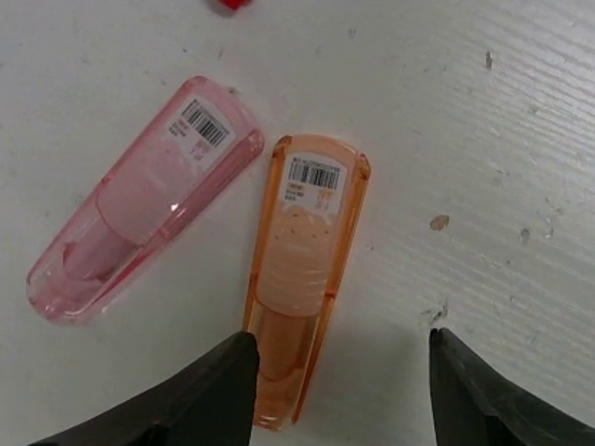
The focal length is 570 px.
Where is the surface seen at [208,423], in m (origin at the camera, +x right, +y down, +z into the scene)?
(-0.016, 0.035, 0.099)

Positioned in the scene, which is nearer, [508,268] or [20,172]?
[508,268]

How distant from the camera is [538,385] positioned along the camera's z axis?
6.31 inches

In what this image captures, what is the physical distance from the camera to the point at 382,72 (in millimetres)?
164

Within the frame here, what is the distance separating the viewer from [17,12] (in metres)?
0.180

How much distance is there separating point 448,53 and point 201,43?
0.232 ft

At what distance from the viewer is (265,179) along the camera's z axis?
0.171 m

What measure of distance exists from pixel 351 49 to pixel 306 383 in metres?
0.098

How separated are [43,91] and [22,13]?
0.074 ft

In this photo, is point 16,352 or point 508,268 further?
point 16,352

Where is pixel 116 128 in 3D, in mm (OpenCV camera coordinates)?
(-53, -27, 176)

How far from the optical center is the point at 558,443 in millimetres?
69

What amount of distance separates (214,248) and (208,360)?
59mm

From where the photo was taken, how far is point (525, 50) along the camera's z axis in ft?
0.515

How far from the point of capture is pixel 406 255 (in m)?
0.165

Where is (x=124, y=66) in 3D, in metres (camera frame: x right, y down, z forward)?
(-0.050, -0.045, 0.175)

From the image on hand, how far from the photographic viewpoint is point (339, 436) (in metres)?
0.170

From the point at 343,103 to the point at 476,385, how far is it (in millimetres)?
96

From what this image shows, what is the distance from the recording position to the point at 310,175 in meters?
0.157

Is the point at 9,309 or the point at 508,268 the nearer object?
the point at 508,268
